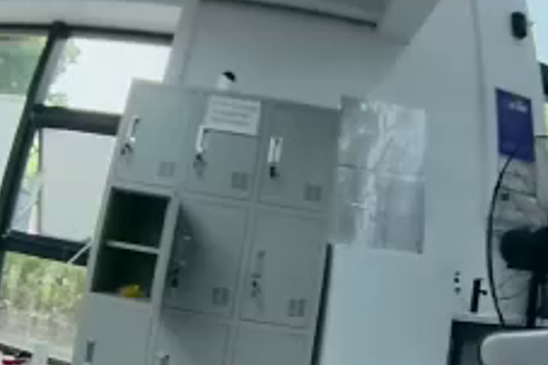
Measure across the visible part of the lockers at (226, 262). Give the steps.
Actual size ≈ 89.8 cm
Opposite edges: (95, 244), (322, 275)
Size in the image = sqrt((322 - 95)^2 + (275 - 244)^2) = 229 px
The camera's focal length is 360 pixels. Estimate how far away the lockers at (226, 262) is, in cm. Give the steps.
Depth = focal length * actual size / size in the image = 360 * 89.8 / 229 = 141.2 cm
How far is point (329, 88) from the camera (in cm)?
197.6
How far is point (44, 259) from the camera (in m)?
2.052
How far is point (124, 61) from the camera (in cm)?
229.4
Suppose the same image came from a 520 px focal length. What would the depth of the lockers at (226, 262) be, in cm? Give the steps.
Depth = focal length * actual size / size in the image = 520 * 89.8 / 229 = 203.9 cm
